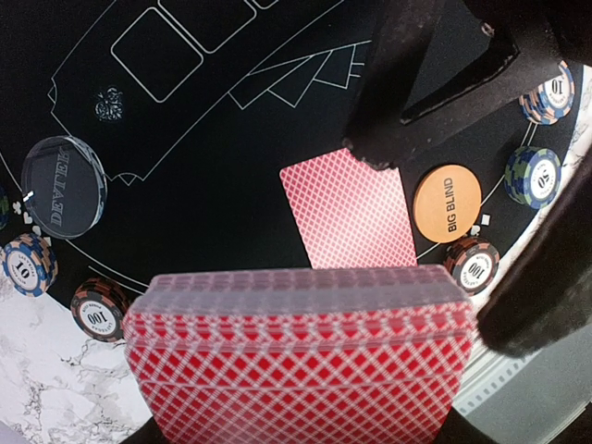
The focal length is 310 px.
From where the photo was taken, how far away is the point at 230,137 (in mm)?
151

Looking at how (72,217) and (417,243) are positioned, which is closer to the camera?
(72,217)

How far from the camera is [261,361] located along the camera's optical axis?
1.82 inches

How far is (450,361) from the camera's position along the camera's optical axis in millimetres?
48

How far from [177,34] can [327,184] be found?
0.370 ft

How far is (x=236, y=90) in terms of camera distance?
0.469 feet

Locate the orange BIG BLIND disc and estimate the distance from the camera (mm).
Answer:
(448, 203), 172 mm

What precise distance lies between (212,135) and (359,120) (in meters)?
0.101

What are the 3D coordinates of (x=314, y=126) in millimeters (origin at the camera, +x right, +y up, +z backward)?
(6, 52, -154)

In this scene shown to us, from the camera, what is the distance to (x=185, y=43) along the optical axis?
131 millimetres

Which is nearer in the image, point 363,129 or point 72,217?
point 363,129

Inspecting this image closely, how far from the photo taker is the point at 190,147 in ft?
0.492

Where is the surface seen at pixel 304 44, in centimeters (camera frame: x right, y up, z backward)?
(0.1, 9.2, -13.8)

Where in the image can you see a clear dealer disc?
(63,184)

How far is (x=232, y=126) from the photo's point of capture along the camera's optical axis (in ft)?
0.489

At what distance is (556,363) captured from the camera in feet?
0.901

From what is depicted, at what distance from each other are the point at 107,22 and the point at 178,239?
0.425 ft

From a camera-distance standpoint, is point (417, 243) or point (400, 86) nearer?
point (400, 86)

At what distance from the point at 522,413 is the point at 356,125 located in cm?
47.0
